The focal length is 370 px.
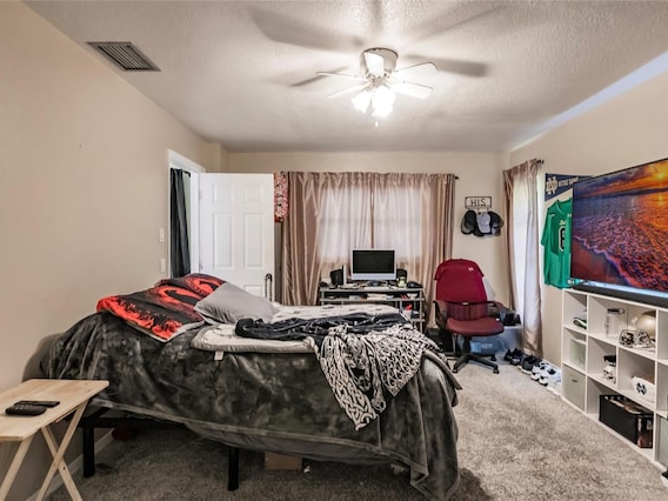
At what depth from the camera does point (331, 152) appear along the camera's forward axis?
492cm

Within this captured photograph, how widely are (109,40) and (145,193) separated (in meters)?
1.14

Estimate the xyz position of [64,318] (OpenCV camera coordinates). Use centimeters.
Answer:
(-151, 38, 213)

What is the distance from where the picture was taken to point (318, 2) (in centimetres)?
180

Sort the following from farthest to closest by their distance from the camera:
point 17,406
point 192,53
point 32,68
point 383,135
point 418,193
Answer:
point 418,193 > point 383,135 > point 192,53 > point 32,68 > point 17,406

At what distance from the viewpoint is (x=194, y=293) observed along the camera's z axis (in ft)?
8.82

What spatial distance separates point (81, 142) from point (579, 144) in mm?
3920

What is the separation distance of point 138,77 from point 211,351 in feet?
6.52

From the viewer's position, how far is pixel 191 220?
415cm

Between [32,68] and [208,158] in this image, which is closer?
[32,68]

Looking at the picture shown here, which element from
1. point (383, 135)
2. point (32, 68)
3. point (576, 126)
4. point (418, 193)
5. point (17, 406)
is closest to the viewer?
point (17, 406)

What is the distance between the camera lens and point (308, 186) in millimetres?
4821

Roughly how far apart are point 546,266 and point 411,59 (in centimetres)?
255

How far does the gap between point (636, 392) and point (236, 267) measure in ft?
11.7

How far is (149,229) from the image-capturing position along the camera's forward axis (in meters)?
3.07

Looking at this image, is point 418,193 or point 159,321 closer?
point 159,321

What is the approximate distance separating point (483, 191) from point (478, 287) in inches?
62.6

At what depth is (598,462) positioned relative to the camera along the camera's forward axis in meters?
2.17

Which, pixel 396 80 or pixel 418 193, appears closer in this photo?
pixel 396 80

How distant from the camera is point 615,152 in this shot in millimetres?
2918

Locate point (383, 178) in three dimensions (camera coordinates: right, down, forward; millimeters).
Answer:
(656, -944, 4846)

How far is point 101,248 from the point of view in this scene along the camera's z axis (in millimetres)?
2441

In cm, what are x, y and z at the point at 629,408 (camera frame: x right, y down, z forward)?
(194, 104, 240)
